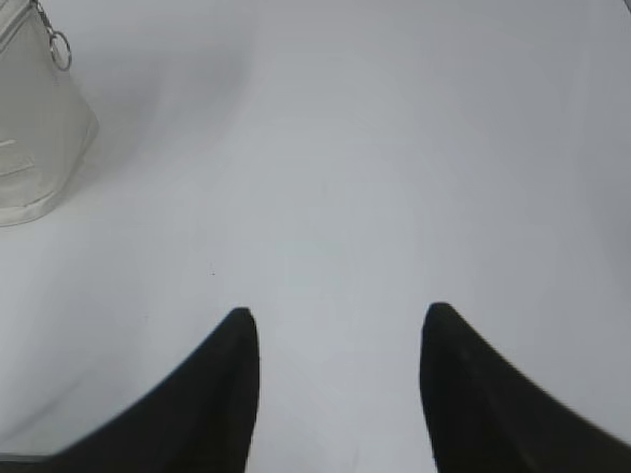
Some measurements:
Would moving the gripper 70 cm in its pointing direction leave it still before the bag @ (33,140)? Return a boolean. false
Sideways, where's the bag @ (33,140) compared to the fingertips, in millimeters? left: 222
